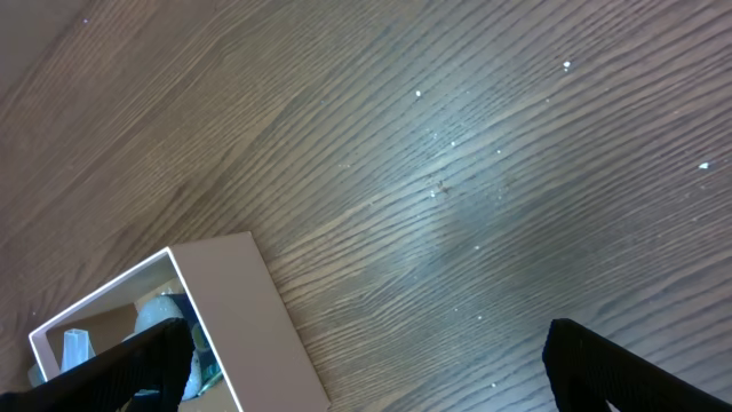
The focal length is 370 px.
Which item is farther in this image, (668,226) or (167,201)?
(167,201)

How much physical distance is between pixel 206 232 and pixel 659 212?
1.317ft

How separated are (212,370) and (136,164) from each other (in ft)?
0.842

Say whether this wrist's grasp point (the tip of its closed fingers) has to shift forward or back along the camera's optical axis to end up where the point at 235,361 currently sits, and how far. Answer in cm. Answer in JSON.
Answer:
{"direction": "forward", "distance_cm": 18.1}

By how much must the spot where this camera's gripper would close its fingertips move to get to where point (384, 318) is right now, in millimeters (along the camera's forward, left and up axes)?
(240, -20, -68)

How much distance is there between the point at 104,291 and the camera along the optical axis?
0.312 metres

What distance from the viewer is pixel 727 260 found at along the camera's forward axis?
0.256 metres

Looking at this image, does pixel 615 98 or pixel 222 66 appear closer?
pixel 615 98

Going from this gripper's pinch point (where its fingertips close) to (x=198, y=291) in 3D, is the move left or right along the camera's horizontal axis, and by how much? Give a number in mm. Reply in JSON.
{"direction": "left", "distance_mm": 124}

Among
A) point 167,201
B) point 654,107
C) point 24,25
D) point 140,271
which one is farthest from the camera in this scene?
point 24,25

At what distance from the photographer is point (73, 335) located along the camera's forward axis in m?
0.220

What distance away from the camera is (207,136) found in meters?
0.387

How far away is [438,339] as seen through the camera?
1.050 feet

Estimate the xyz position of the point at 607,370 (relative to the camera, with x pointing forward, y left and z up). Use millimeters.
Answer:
(70, -46, -31)

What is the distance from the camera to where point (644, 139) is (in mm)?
268

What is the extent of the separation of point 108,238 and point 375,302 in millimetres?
333

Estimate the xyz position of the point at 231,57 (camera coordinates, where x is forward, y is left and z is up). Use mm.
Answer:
(374, 133, 149)

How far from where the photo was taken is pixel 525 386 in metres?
0.300

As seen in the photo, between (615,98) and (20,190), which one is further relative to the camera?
(20,190)

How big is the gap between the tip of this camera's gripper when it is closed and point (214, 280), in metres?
0.239

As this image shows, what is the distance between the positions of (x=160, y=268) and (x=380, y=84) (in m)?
0.254

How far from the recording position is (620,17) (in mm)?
270

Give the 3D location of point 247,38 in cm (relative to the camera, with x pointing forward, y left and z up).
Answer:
(36.8, 11.5, 16.5)

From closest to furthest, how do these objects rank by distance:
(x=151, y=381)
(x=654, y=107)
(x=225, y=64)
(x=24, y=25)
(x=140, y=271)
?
(x=151, y=381)
(x=654, y=107)
(x=140, y=271)
(x=225, y=64)
(x=24, y=25)

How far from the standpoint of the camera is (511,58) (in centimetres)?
29.4

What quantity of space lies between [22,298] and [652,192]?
0.711m

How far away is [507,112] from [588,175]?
0.255 ft
